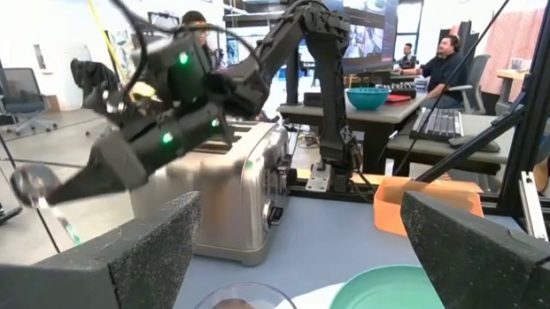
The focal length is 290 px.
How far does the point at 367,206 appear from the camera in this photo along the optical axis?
67.9 cm

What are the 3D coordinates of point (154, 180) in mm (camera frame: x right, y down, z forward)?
(-200, 43, 479)

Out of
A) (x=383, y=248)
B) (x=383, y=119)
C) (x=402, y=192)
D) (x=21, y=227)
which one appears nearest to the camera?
(x=383, y=248)

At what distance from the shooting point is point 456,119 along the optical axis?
1.081 meters

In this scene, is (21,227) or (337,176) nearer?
(337,176)

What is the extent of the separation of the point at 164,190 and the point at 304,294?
0.920 ft

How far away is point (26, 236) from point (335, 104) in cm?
272.2

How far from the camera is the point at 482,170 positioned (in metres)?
0.821

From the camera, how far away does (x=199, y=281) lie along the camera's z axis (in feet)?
1.516

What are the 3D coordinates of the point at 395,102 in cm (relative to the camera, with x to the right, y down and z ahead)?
(47.5, -20.6, 112.2)

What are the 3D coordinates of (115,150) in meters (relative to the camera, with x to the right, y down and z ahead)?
(-0.150, -0.003, 0.271)

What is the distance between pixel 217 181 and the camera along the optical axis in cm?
45.3

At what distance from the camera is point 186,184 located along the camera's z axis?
1.535 ft

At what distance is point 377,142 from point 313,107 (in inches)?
11.01

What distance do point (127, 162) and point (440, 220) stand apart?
26.8 cm

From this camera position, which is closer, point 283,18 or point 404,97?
point 283,18

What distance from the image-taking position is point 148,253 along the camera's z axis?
6.9 cm

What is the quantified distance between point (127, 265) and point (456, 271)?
0.085m

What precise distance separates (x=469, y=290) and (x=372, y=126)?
913 millimetres

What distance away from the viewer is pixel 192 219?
9.6 centimetres

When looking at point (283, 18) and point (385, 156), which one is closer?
point (283, 18)

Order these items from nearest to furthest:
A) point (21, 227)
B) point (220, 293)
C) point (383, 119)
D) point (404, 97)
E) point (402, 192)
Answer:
1. point (220, 293)
2. point (402, 192)
3. point (383, 119)
4. point (404, 97)
5. point (21, 227)

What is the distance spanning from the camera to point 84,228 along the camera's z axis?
235.1 centimetres
